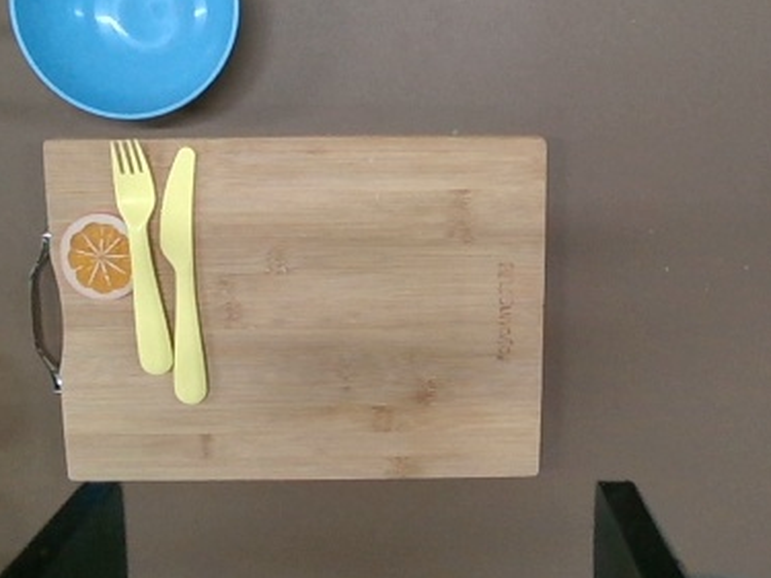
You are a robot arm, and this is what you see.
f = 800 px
[request] If a hook dragged the orange at pixel column 97, row 249 horizontally until it lined up with the picture's centre, would it move right or left?
[reply] right
[request] Would the pale yellow utensil at pixel column 132, row 179 survive a crop that discards the left half of the image?
[reply] no
